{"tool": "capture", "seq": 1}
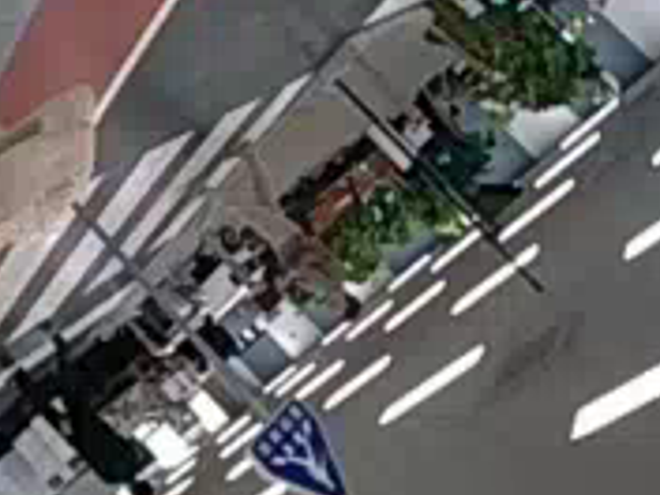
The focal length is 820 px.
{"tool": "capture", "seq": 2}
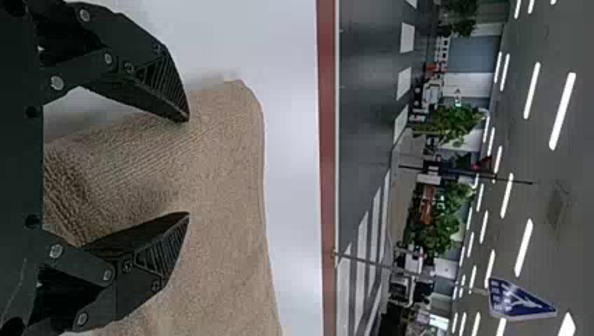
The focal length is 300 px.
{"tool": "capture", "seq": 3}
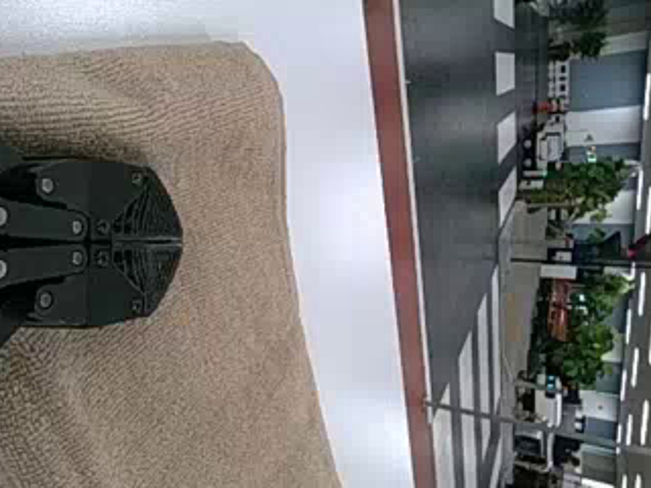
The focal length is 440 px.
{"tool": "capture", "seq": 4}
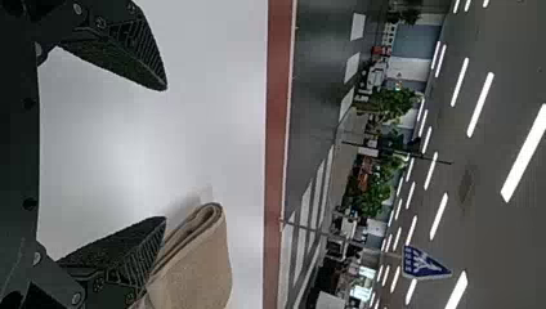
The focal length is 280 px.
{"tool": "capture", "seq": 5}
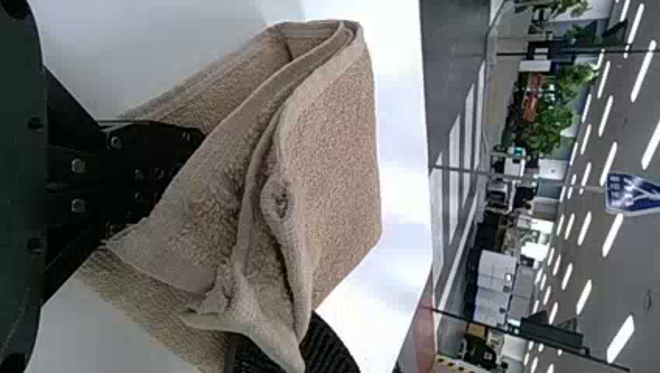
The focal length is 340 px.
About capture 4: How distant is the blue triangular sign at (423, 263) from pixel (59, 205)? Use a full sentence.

Pixel (59, 205) and the blue triangular sign at (423, 263) are 11.7 feet apart.

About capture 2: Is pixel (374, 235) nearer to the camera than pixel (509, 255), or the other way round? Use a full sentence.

Between pixel (509, 255) and pixel (374, 235), the one more in the foreground is pixel (374, 235).

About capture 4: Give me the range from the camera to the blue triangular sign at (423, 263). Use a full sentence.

The camera is separated from the blue triangular sign at (423, 263) by 10.0 feet.

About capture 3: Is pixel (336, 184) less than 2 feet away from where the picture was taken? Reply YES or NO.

YES

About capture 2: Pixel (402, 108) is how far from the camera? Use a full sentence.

The scene depth at pixel (402, 108) is 23.7 feet.

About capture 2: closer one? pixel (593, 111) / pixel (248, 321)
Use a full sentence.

Of pixel (593, 111) and pixel (248, 321), the camera is closer to pixel (248, 321).

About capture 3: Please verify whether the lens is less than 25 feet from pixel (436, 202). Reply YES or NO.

YES

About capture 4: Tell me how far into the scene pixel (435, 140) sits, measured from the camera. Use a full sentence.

The picture puts pixel (435, 140) at a depth of 28.7 feet.

